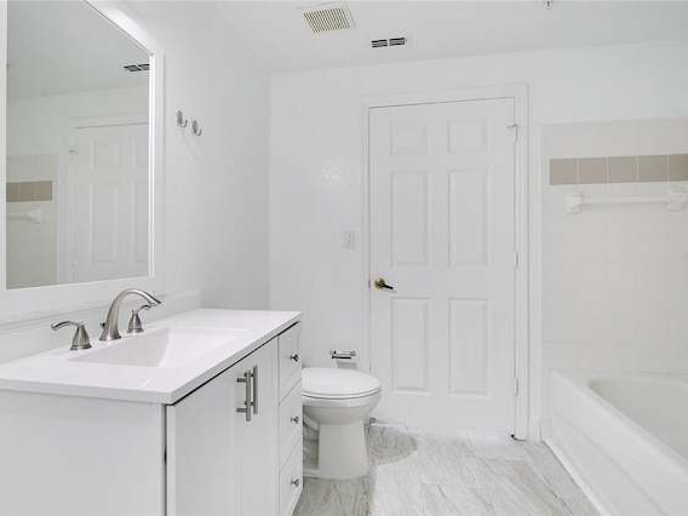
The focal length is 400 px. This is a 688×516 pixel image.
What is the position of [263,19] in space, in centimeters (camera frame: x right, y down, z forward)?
(-41, -120, 200)

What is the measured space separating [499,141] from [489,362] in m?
1.31

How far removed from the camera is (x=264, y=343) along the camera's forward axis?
119 centimetres

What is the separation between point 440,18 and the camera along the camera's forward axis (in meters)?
1.99

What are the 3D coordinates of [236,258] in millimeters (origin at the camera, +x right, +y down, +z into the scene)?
(-579, 3, 2135)

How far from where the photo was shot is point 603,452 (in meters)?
1.69

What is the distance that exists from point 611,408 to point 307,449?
1.46 meters

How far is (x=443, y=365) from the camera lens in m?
2.42

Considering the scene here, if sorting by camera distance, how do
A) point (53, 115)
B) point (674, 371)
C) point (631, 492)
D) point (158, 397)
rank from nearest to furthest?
1. point (158, 397)
2. point (53, 115)
3. point (631, 492)
4. point (674, 371)

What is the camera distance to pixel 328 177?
8.39ft

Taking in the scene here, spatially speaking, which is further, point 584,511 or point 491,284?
point 491,284

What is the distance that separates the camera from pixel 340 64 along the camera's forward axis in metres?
2.48

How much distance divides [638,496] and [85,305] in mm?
1964

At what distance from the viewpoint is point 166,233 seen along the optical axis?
153 centimetres

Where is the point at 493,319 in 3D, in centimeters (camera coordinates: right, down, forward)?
(89, 36, 236)

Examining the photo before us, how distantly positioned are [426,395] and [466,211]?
3.76 ft

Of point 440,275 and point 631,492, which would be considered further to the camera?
point 440,275

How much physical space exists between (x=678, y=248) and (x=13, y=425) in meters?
2.86

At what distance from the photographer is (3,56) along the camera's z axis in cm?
91

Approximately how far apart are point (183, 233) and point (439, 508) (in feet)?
5.18

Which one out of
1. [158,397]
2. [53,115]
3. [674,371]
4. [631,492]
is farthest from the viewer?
[674,371]

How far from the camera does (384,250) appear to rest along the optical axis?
249cm

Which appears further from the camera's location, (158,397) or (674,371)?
(674,371)
